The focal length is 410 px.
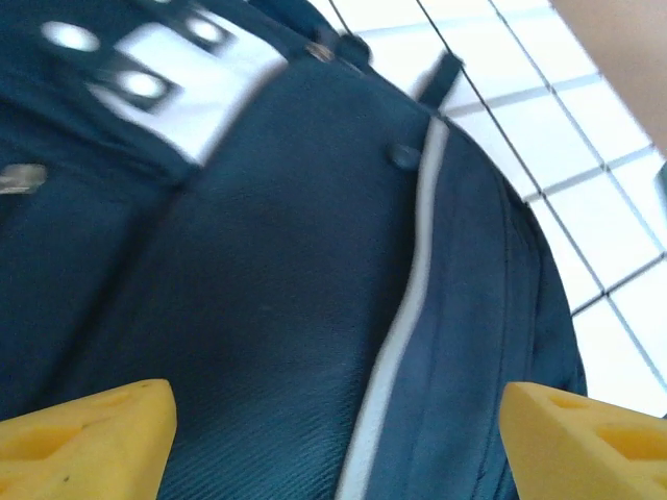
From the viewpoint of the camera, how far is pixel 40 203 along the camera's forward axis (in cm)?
15.5

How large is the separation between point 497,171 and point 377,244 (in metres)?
0.102

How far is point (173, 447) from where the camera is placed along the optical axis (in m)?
0.137

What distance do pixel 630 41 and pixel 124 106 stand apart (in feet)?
1.847

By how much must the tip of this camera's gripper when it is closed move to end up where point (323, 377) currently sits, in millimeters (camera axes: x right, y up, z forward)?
(-5, -16, 73)

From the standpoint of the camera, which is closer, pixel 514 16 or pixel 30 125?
pixel 30 125

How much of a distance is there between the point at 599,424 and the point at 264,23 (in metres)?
0.256

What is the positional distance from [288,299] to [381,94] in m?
0.135

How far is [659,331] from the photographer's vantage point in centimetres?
35.0

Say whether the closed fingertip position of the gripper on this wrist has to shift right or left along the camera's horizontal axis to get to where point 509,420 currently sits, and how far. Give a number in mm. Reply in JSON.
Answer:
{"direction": "right", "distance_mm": 38}

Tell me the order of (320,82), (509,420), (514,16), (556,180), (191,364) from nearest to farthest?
(509,420) → (191,364) → (320,82) → (556,180) → (514,16)

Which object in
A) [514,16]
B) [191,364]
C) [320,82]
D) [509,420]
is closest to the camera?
[509,420]

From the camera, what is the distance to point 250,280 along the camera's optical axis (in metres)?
0.170

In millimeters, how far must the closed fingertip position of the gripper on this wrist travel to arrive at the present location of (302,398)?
72

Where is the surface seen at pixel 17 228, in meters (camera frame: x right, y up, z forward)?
(-0.115, 0.009, 0.149)

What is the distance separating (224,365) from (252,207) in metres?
0.068

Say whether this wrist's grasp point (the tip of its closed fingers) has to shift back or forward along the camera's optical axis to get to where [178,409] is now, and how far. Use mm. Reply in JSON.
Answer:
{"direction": "forward", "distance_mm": 48}

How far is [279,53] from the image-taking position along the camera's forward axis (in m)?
0.228

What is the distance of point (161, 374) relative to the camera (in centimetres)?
14.5

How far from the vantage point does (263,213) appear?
182mm

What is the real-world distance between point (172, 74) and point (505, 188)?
0.634 ft

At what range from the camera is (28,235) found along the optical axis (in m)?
0.149

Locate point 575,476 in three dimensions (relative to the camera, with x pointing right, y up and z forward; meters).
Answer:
(0.040, -0.037, 0.067)

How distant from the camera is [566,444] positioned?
0.070m

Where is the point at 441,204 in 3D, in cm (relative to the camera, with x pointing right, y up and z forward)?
(5.7, 2.5, 21.3)

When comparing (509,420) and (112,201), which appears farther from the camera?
(112,201)
